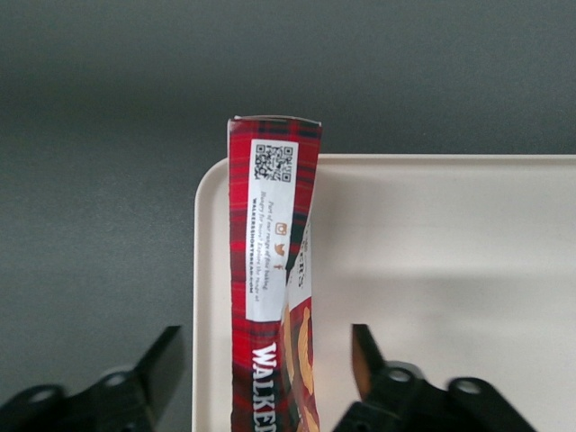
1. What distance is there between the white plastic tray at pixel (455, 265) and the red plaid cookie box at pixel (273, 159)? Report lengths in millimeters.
About 181 mm.
